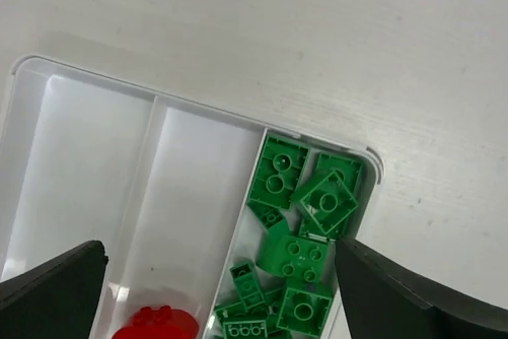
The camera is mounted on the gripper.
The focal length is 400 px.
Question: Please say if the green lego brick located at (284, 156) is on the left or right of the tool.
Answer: Right.

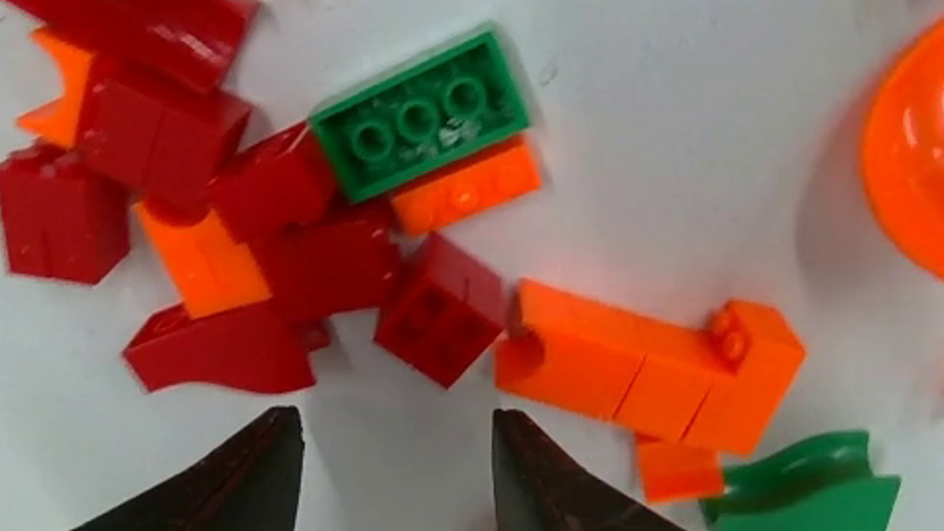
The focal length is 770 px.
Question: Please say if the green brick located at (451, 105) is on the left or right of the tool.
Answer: Right.

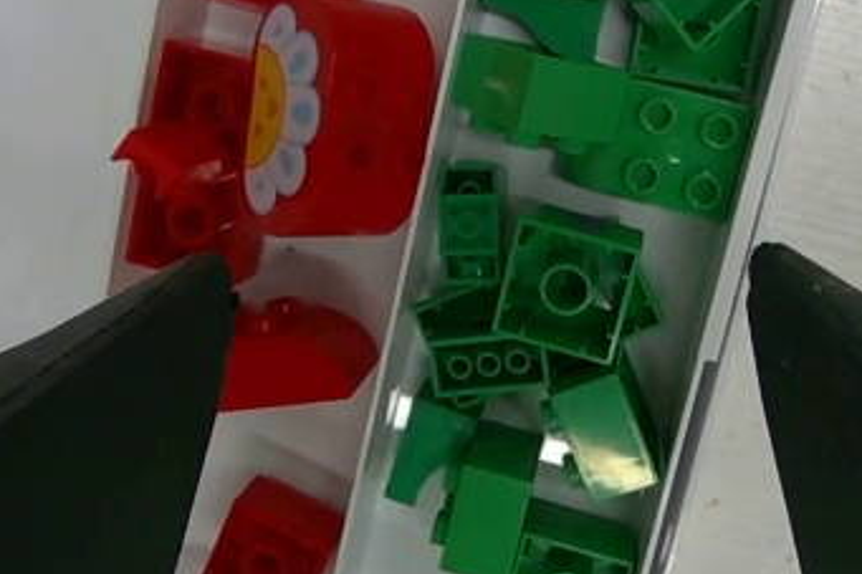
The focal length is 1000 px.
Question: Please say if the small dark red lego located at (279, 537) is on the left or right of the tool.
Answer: Left.

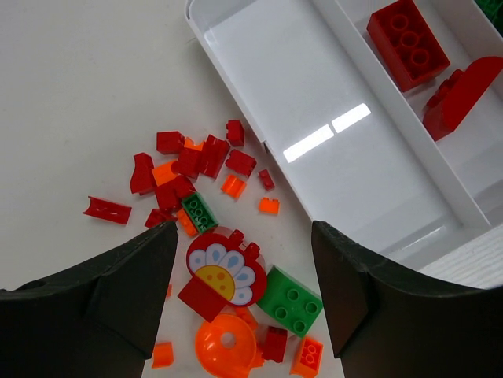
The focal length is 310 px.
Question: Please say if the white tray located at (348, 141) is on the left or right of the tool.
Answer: Right.

